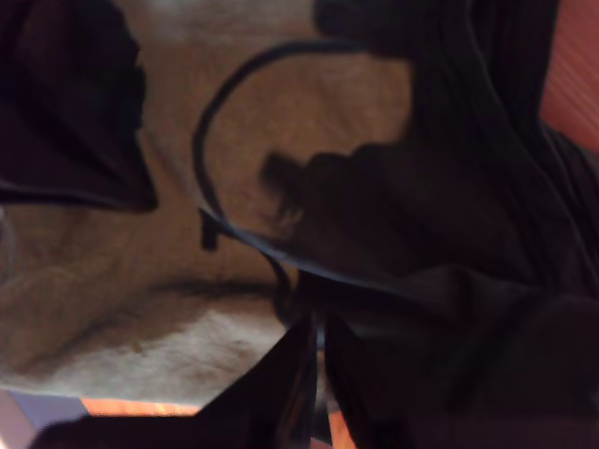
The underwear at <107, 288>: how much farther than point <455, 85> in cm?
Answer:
6.5 centimeters
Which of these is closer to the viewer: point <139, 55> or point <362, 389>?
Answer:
Point <362, 389>
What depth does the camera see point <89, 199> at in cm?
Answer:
18.2 centimeters
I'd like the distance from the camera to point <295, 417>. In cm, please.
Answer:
8.9 centimeters
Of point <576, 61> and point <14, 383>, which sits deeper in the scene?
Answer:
Point <14, 383>
